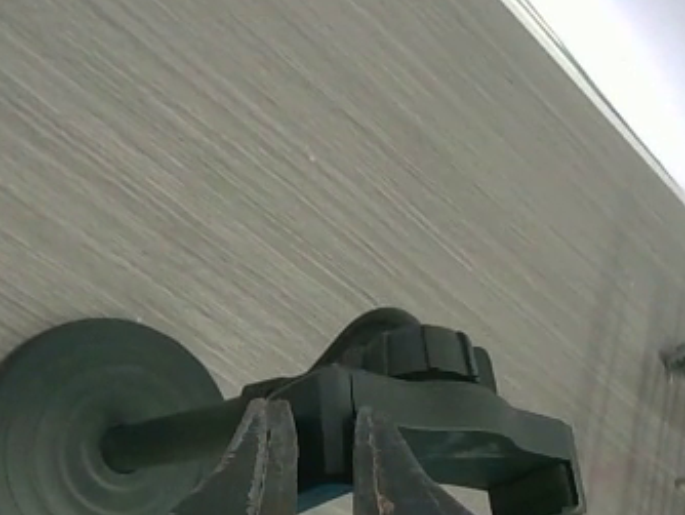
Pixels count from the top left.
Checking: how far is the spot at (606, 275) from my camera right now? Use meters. 0.587 m
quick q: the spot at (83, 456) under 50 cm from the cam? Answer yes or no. Yes
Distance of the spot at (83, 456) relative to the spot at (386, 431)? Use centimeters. 21.9 cm
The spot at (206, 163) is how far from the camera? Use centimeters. 40.1 cm
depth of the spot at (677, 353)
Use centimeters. 59.3 cm
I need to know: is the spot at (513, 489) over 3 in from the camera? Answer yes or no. Yes
